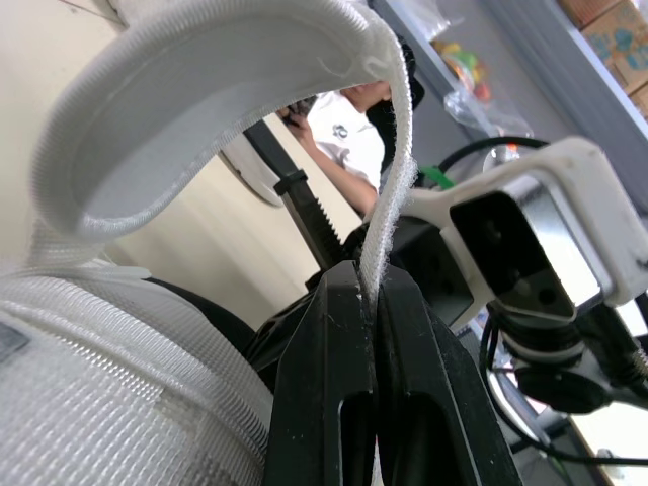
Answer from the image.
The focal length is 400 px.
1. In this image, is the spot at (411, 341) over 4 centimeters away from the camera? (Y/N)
Y
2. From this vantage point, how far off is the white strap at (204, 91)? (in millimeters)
Roughly 83 millimeters
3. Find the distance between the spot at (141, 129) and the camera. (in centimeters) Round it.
Roughly 8 centimeters
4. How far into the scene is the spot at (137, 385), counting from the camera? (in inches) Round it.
Roughly 3 inches
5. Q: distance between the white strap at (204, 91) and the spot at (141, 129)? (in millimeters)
Roughly 15 millimeters
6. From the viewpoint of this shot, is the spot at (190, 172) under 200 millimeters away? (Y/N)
Y
